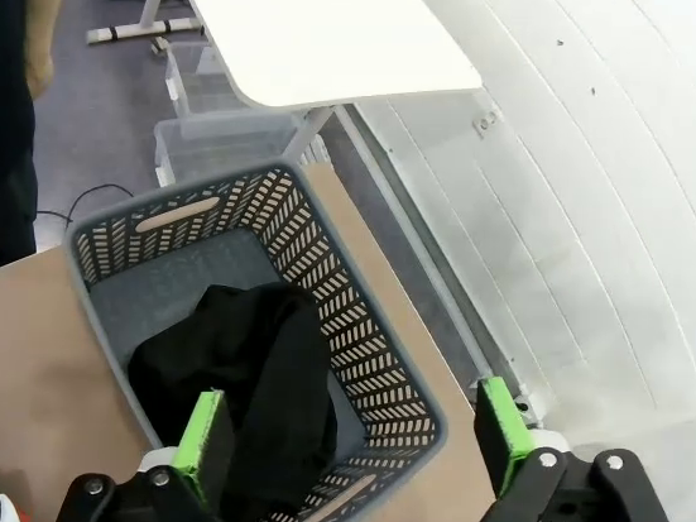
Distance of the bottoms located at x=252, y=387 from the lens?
317mm

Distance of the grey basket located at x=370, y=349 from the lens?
427mm

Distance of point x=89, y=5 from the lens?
1503mm

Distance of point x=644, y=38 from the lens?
983mm

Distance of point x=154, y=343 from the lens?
305mm

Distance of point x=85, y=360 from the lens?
372mm

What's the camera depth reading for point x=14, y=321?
349mm

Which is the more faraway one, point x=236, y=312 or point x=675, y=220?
Point x=675, y=220

